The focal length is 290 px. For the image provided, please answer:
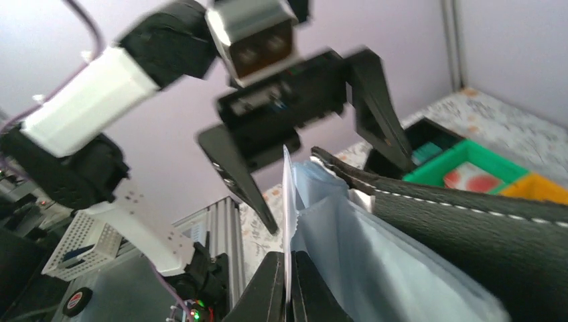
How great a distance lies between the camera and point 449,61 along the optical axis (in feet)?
2.472

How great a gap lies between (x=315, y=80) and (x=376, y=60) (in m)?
0.045

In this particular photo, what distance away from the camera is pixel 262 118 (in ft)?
0.723

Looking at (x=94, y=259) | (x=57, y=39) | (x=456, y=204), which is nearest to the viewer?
(x=456, y=204)

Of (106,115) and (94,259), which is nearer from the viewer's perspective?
(106,115)

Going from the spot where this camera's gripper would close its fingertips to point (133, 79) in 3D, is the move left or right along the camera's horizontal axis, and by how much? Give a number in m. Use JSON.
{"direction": "left", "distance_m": 0.146}

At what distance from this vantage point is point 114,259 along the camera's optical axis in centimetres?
89.3

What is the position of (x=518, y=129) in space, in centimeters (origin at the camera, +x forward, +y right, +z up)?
(59.1, 48.4, 7.0)

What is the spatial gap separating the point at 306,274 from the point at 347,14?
69.2 cm

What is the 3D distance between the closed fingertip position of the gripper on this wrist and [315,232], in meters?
0.014

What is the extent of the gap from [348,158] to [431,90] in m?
0.305

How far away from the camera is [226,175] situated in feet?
0.622

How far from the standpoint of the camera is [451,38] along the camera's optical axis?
0.709m

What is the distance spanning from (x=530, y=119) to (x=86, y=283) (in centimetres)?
125.1

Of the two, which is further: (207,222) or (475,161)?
(207,222)

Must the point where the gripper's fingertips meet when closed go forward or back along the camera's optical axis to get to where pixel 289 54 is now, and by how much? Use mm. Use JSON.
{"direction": "forward", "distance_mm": 90}

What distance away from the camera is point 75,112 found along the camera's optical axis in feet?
0.974

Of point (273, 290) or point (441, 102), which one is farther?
point (441, 102)

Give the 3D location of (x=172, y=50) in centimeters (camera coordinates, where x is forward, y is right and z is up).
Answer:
(24.9, -9.8, 9.8)

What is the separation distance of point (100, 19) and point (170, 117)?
0.237 meters

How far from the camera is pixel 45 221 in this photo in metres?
1.243

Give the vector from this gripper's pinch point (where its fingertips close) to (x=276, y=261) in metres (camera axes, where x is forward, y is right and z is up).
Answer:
(-0.013, -0.004, 0.006)

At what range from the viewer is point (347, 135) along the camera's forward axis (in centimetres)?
81.2

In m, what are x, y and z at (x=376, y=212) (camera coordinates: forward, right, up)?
(0.079, 0.025, -0.014)

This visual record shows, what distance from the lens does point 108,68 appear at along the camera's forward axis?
266 millimetres

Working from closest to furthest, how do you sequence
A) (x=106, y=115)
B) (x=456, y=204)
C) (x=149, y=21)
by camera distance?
(x=456, y=204)
(x=149, y=21)
(x=106, y=115)

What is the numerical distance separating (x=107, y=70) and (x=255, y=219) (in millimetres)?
542
